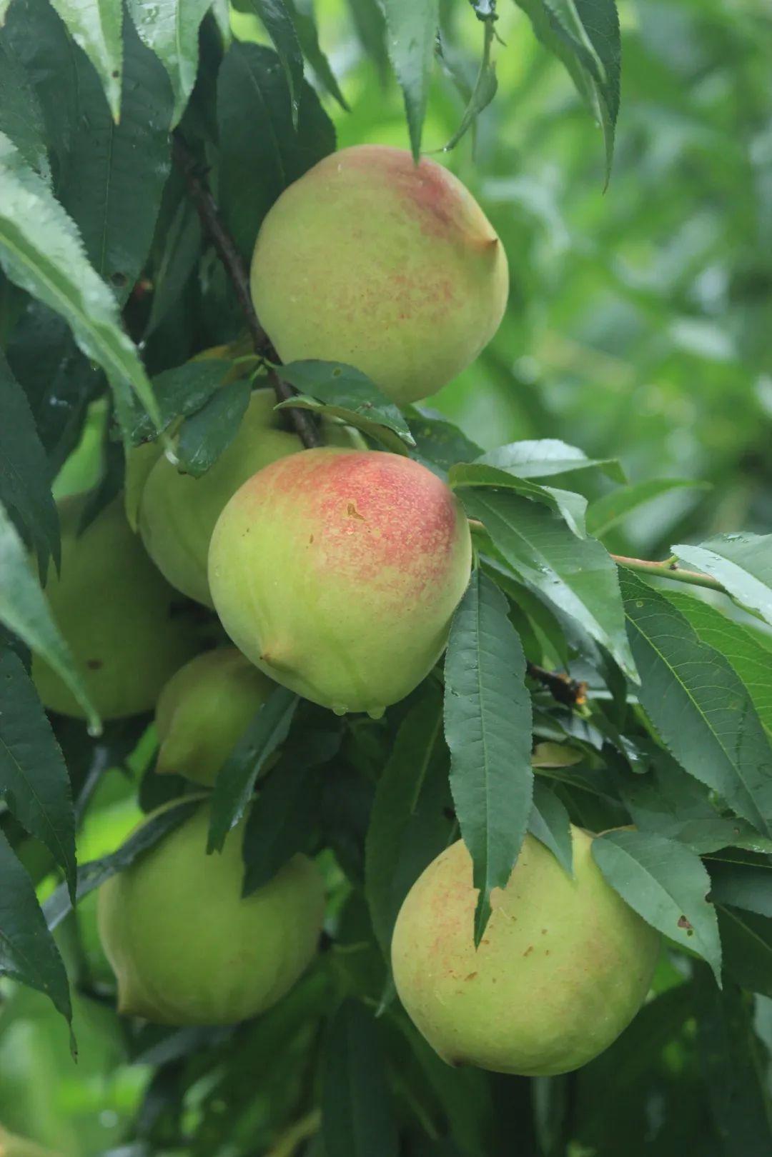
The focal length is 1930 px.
the red-blushed peach at column 521, row 962 to the small green fruit at column 342, row 573 dist (centimeters) = 11
estimated width of the small green fruit at column 342, row 573 (centimeters) = 7
required jaw opening for the red-blushed peach at column 521, row 962 (centimeters) = 7
the unripe green peach at column 381, row 270 breadth (centimeters) = 8
nearer to lens (the green leaf at column 486, row 736 / the thin twig at column 239, row 283) = green leaf
